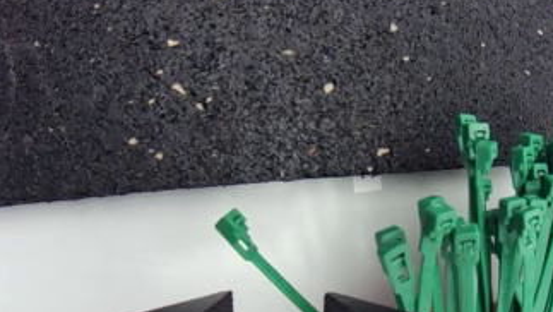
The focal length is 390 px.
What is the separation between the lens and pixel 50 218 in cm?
15.8

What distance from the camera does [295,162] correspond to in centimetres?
16.8

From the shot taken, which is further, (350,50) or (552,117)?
(552,117)

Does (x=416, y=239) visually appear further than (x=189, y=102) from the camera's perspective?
Yes

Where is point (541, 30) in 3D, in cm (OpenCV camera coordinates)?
(16.4, -8.4, 19.5)

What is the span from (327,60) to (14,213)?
16.3 cm

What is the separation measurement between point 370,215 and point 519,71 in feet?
0.40

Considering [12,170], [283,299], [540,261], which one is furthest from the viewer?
[283,299]

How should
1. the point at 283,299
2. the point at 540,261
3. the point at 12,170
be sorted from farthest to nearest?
the point at 283,299, the point at 12,170, the point at 540,261

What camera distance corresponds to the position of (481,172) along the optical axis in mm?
109

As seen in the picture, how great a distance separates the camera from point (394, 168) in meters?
0.17

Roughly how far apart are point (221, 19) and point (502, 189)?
174 mm

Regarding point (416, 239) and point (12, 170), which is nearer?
point (12, 170)

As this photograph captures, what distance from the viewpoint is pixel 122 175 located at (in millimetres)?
155

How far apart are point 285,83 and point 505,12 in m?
0.14

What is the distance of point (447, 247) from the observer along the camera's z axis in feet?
0.35

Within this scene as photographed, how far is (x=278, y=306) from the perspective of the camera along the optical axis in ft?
0.58

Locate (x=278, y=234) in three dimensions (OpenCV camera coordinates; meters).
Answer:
(0.001, 0.036, 0.178)

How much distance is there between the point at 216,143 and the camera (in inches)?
6.38

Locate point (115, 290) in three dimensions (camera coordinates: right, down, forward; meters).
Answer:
(-0.076, 0.061, 0.163)

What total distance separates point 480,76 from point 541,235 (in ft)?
0.35

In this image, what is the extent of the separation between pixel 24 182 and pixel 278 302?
13.2 centimetres

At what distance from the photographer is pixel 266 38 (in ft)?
0.54
